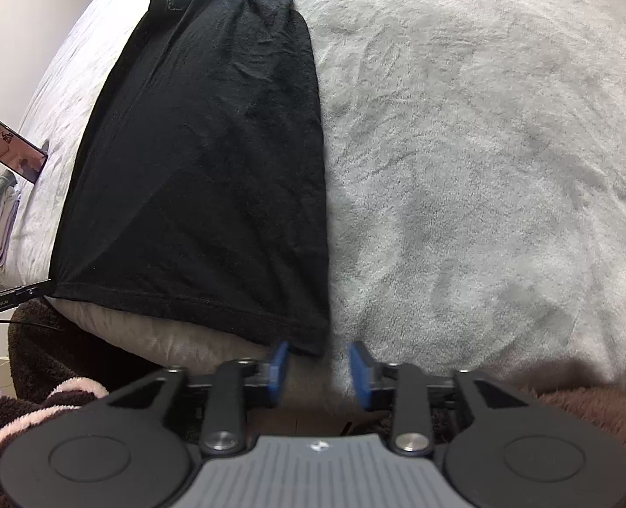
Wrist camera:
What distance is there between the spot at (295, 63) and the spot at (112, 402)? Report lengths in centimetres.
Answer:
Around 23.2 cm
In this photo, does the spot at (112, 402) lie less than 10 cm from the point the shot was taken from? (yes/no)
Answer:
Yes
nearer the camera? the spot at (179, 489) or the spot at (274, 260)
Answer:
The spot at (179, 489)
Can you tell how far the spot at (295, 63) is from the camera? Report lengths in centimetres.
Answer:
Around 21.0 cm
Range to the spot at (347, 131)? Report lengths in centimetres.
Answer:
Around 18.5 cm
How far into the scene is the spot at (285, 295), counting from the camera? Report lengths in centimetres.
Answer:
Around 17.7 cm
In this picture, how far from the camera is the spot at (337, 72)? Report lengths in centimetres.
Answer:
Around 19.7 cm
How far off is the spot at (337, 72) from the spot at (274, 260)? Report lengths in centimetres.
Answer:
Around 13.4 cm
